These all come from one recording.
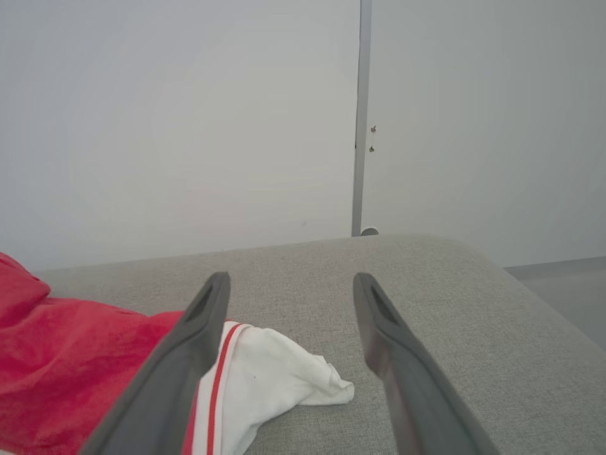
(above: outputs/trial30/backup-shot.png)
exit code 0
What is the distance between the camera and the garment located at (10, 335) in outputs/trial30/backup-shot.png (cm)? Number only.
20.9
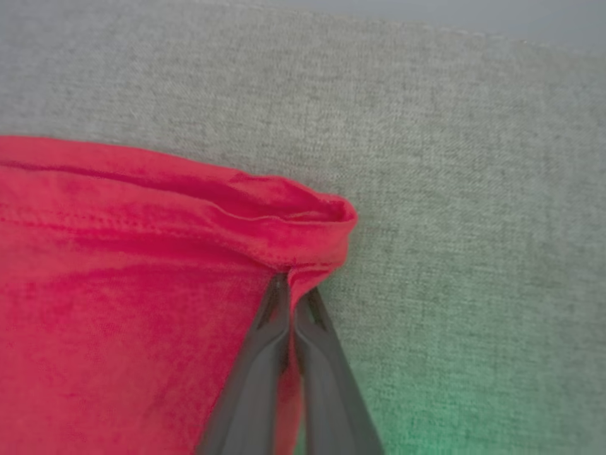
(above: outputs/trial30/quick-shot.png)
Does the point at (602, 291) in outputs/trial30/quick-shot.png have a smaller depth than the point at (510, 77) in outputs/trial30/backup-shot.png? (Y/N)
Y
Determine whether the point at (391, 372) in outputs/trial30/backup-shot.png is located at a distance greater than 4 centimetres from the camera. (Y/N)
Y
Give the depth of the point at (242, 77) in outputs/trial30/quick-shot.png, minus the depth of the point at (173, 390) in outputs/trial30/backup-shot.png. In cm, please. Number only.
6.6
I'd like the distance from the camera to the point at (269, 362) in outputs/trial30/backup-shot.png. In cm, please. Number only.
22.7
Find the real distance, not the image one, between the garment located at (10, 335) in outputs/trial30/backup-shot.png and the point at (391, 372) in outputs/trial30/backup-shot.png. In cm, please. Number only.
27.1
